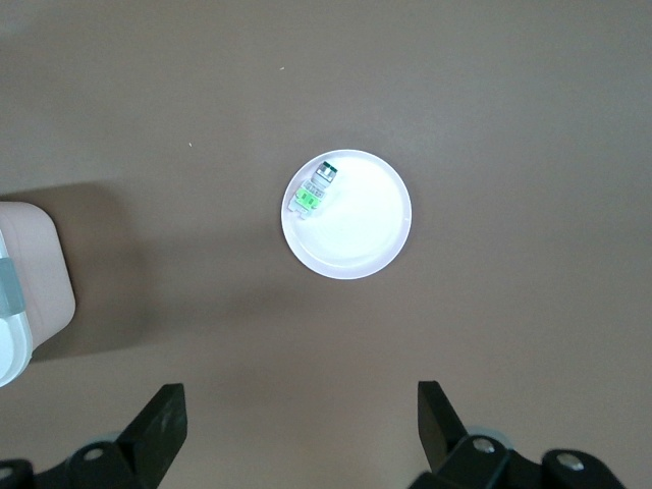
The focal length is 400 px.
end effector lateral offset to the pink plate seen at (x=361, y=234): right: 6.3 centimetres
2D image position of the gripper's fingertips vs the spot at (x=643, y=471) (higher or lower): higher
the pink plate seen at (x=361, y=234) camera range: 57.8 centimetres
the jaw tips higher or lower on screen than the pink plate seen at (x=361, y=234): lower
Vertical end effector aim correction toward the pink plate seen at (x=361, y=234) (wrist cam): up
